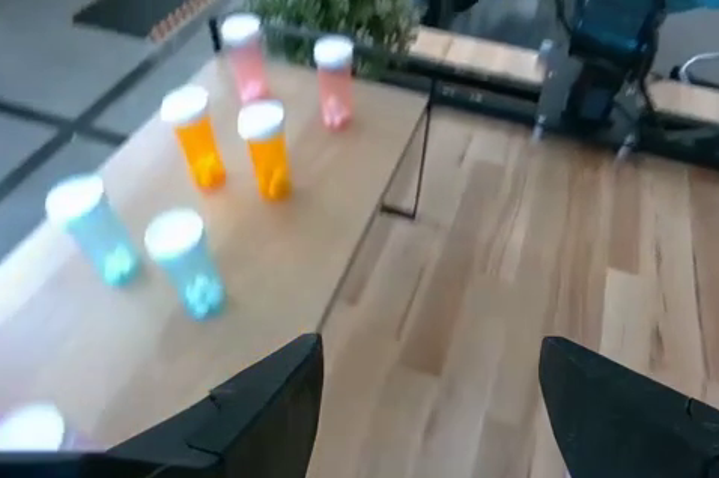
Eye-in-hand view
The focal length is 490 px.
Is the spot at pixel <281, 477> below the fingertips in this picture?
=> yes
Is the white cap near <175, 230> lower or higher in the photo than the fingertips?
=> higher
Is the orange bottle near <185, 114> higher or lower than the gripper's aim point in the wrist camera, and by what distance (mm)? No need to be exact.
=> 46 millimetres up
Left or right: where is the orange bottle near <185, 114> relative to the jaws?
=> left
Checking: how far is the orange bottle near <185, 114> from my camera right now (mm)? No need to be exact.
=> about 294 millimetres
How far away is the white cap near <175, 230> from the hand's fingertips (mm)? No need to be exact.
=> about 177 millimetres
